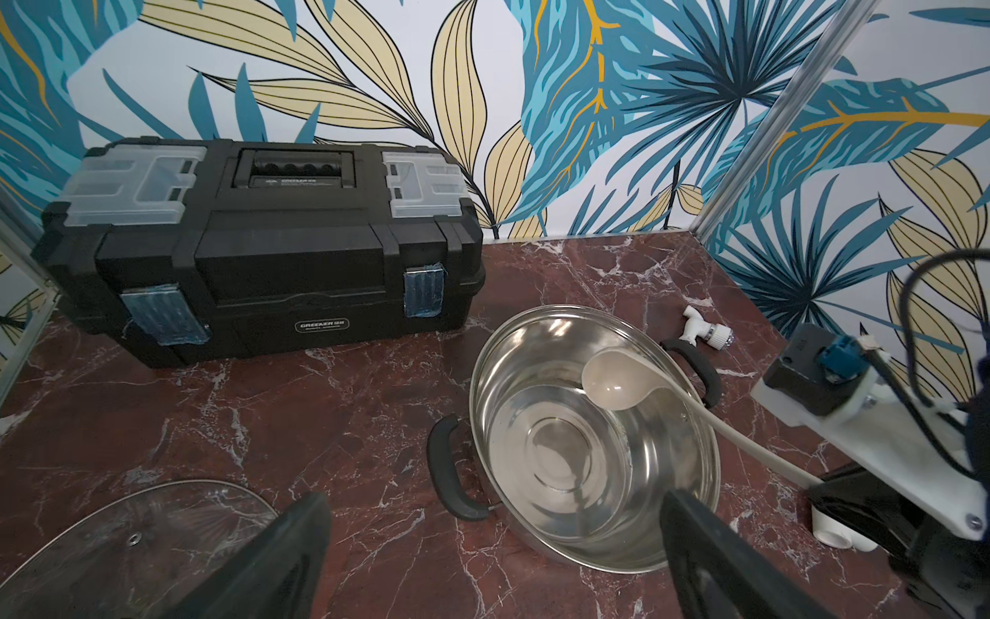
Determine the axial distance between the fingertips and the black toolbox at (221, 248).
252 millimetres
Which way is the black toolbox at (221, 248) from the fingertips, left or right, and how far?
left: 256 millimetres
Does the end effector need a leftward or rightward shift to align with the round steel pot at (582, 467)?
right
Looking down the gripper's axis, how far ahead of the tips is the round steel pot at (582, 467)?
241 millimetres
